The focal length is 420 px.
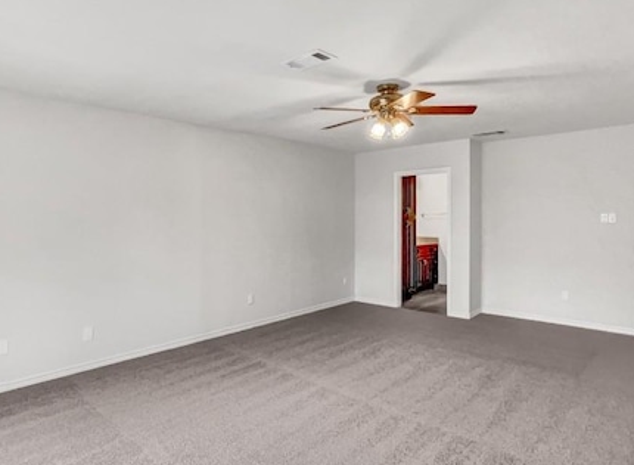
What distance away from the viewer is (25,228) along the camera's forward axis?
11.4 feet

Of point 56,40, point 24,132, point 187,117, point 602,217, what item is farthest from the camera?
point 602,217

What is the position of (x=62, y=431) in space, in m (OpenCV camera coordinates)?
(-1.72, 1.35, 2.65)

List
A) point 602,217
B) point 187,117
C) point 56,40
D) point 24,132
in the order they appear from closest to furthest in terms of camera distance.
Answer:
point 56,40 → point 24,132 → point 187,117 → point 602,217

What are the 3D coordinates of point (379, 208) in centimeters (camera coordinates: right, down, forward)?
(97, -34, 683)

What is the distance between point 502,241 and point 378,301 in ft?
6.62

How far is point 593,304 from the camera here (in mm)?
5386

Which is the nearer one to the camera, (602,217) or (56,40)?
(56,40)

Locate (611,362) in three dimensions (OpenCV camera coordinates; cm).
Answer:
(280, 126, 415)

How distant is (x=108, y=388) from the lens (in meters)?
3.37

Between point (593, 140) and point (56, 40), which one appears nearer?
point (56, 40)

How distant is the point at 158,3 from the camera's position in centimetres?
218

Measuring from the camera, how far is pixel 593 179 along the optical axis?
540 cm

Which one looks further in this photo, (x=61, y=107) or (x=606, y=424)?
(x=61, y=107)

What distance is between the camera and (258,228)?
5.51 m

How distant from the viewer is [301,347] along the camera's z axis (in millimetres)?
4560

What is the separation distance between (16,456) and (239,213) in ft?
11.2

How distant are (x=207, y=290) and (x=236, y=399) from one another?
1885mm

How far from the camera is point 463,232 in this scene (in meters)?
5.91

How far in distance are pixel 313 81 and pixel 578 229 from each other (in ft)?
13.3

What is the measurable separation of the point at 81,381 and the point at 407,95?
3.59 metres

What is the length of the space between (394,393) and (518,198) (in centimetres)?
375

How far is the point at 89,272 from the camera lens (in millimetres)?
3855
